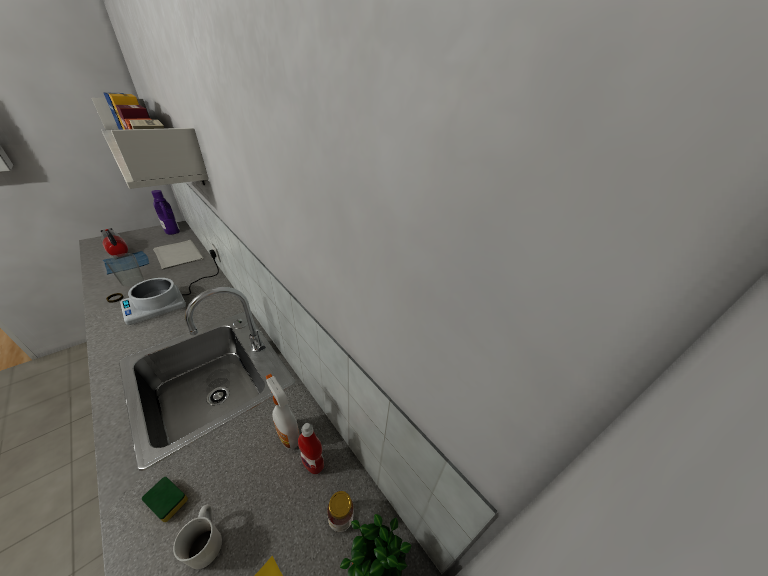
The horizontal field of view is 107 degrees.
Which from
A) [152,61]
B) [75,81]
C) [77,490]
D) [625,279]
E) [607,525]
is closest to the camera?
[607,525]

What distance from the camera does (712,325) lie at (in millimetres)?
191

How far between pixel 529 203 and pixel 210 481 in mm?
1083

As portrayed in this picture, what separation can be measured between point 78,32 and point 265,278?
2007 mm

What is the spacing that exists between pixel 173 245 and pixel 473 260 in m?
2.191

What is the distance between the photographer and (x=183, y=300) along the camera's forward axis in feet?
4.662

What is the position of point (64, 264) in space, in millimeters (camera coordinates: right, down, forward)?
(-2279, -168, 2024)

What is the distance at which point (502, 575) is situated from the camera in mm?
258

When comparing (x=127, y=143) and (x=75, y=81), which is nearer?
(x=127, y=143)

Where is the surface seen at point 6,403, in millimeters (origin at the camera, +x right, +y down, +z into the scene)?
(-2507, 767, 1884)

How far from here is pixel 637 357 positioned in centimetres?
23.3

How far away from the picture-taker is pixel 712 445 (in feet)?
0.340

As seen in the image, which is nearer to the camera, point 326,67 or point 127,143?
point 326,67

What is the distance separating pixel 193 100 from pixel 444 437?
123.1 cm

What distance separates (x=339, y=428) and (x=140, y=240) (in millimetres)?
1967

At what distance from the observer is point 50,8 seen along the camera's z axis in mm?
1508

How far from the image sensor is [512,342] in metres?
0.320

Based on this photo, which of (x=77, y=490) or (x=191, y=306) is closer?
(x=191, y=306)

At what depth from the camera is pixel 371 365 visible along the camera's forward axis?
615 millimetres

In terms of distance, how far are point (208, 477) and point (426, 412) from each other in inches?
30.20

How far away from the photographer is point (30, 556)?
4.335ft

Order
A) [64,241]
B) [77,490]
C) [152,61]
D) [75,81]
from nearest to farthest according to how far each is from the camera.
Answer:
[152,61]
[77,490]
[75,81]
[64,241]

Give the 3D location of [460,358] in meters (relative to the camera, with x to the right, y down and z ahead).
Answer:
(0.106, 0.098, 0.394)
